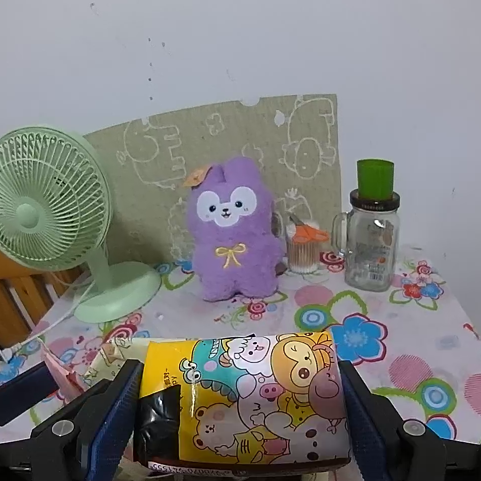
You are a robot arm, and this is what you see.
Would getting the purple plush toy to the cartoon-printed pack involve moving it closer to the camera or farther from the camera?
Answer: Closer
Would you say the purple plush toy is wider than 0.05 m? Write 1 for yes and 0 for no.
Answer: 1
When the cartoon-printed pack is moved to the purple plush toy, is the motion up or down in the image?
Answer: Up
